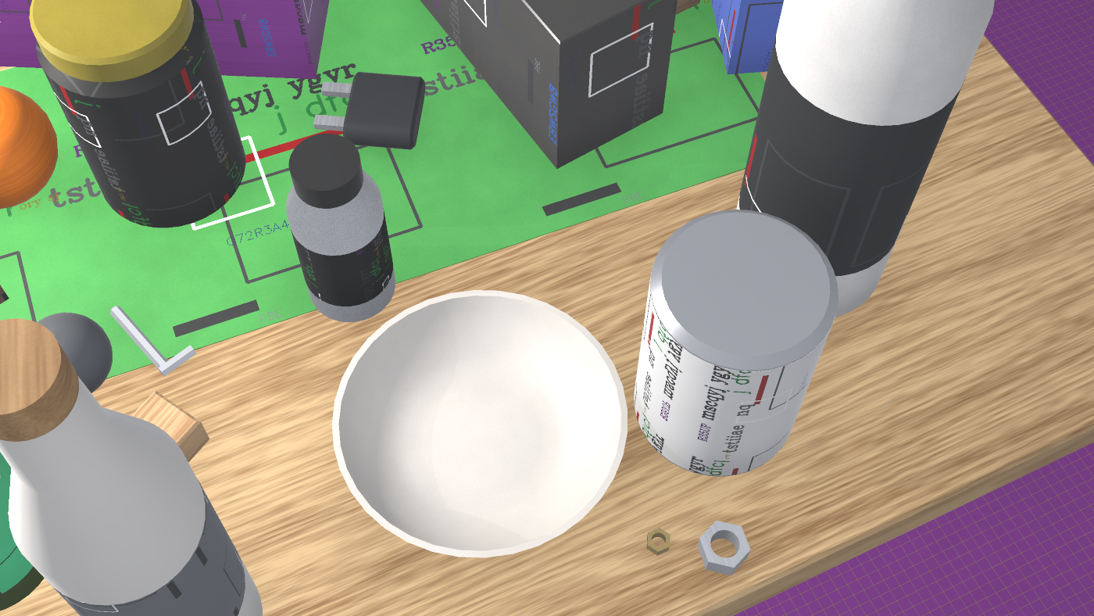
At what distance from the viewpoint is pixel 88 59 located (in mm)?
560

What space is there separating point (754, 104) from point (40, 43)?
354 millimetres

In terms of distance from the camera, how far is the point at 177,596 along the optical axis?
18.50 inches

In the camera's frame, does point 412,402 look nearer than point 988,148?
Yes

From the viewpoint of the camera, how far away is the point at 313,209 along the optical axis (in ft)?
1.878

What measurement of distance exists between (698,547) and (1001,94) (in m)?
0.310

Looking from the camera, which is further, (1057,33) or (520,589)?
(1057,33)

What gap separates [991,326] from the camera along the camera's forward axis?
0.644 metres

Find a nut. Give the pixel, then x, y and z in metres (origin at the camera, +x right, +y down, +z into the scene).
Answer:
(729, 535), at (0.079, 0.099, 0.583)

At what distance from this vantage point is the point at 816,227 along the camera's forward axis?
579 mm

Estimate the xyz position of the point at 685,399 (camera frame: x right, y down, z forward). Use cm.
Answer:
(5.7, 3.7, 54.7)

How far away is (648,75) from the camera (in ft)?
2.194

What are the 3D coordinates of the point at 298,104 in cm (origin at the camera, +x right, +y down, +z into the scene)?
(-13.1, -10.7, 70.8)

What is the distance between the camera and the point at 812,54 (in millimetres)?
502

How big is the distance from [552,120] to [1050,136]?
0.264 m

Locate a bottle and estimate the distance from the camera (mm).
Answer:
(339, 230), 578 mm

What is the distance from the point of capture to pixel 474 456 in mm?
603

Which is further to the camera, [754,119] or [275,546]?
[754,119]

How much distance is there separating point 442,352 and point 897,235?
0.215 metres
